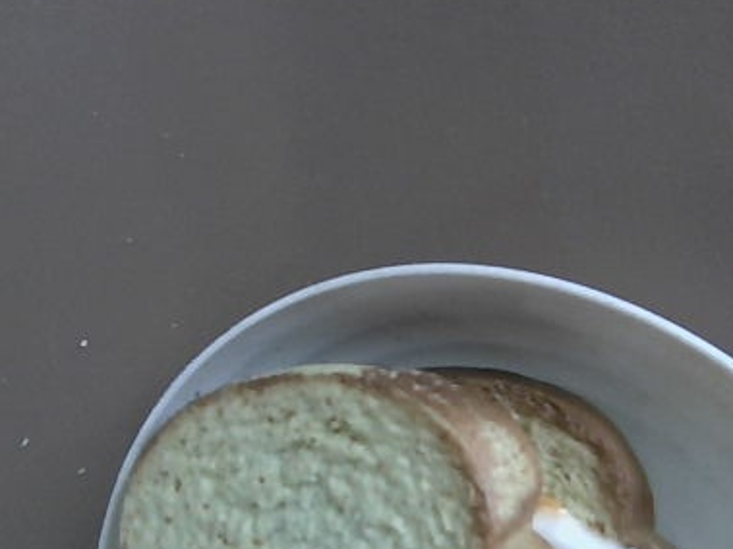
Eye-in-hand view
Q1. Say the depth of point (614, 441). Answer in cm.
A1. 17.5 cm

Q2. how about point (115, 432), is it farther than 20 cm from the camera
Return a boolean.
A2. True

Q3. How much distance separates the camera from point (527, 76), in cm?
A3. 19.8 cm

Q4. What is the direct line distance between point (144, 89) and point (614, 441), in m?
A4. 0.158 m

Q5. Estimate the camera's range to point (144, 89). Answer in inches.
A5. 9.9 in

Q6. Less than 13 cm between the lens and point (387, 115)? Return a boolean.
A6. False

